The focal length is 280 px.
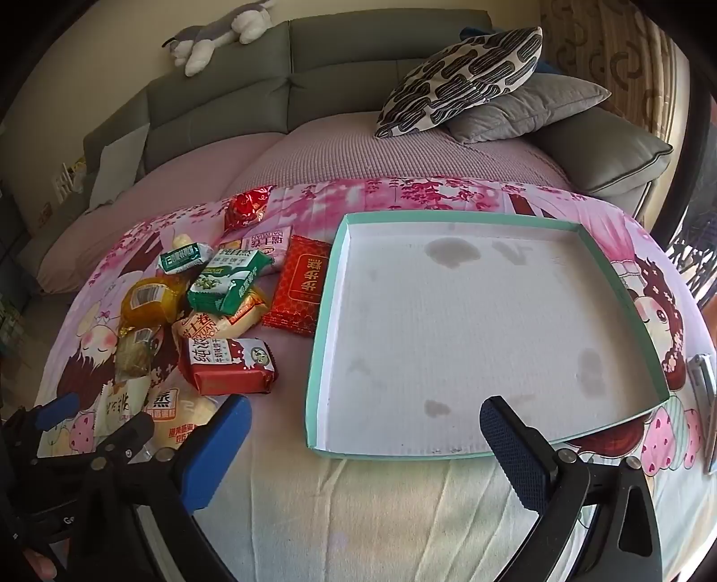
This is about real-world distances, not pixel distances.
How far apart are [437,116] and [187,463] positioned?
600 mm

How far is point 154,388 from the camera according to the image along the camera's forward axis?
0.685 feet

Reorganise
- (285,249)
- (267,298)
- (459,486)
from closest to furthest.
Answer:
(459,486)
(267,298)
(285,249)

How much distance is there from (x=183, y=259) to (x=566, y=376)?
0.394 metres

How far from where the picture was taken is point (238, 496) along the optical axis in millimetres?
149

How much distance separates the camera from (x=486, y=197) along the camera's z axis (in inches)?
12.92

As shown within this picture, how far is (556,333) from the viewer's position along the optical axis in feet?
0.650

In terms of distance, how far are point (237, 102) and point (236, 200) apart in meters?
0.836

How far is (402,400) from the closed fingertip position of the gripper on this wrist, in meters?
0.064

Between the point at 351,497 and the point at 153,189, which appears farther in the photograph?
the point at 153,189

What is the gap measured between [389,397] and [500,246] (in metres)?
0.205

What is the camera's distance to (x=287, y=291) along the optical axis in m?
0.232

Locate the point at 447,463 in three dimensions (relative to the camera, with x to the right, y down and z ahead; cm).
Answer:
(5.4, 9.4, 15.4)

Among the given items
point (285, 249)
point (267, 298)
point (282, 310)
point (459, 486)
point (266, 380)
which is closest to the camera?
point (459, 486)

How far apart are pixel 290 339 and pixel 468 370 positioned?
0.474ft

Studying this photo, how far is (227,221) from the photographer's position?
33.0 centimetres

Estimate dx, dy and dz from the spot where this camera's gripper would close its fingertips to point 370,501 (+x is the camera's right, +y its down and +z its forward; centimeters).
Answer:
(0.3, 7.9, 1.5)

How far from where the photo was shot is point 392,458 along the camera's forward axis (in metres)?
0.150

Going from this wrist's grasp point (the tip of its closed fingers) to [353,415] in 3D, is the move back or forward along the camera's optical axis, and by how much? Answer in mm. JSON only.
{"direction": "forward", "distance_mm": 52}

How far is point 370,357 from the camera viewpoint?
20.6 centimetres

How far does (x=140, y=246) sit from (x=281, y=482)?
0.462 m

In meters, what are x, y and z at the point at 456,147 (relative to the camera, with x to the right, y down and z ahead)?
(0.176, -0.321, 0.432)

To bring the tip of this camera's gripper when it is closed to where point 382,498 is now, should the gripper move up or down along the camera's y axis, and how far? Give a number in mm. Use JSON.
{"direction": "down", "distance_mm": 77}

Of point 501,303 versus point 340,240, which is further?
point 340,240

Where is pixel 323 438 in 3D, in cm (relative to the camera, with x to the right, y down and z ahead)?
(-2.7, 8.2, 17.2)

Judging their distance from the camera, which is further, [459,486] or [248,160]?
[248,160]

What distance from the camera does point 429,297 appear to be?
236mm
